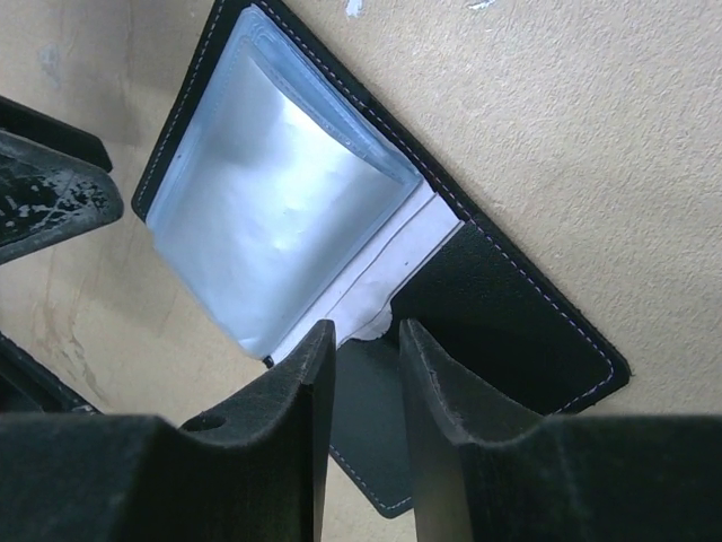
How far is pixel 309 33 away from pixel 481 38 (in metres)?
0.051

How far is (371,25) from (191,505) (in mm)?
128

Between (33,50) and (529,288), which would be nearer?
(529,288)

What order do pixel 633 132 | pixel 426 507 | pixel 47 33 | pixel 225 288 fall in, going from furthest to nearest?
pixel 47 33, pixel 225 288, pixel 633 132, pixel 426 507

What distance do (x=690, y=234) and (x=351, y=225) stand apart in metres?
0.087

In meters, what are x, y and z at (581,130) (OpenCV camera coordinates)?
(0.052, -0.033, 0.115)

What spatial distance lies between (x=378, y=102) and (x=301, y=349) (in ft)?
0.237

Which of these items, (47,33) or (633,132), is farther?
(47,33)

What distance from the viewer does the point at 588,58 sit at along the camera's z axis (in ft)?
0.360

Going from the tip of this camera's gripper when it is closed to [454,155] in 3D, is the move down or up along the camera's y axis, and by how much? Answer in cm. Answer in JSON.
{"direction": "up", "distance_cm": 4.9}

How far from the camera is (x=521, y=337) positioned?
5.23 inches

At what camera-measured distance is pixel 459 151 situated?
0.131 m

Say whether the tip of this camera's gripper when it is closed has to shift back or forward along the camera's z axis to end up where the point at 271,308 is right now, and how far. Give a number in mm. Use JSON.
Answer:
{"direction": "forward", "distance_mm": 20}

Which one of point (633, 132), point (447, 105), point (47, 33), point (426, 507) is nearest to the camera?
point (426, 507)

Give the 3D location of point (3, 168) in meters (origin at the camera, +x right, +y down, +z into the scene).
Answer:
(-0.078, -0.022, 0.108)

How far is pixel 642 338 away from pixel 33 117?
19.9 cm

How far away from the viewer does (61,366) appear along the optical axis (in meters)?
0.287

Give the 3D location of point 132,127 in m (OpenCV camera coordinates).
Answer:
(-0.090, -0.057, 0.195)

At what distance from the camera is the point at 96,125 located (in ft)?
0.679

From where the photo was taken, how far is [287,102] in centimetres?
13.8

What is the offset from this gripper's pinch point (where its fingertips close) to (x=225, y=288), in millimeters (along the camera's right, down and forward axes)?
(-51, -11, 26)

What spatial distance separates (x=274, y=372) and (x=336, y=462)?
10.4cm

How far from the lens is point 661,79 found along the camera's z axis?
0.104 meters

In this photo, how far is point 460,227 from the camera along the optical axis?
0.134 metres

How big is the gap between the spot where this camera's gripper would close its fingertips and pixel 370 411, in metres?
0.037

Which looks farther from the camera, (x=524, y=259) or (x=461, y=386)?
(x=524, y=259)

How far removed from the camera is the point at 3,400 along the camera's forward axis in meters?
0.316
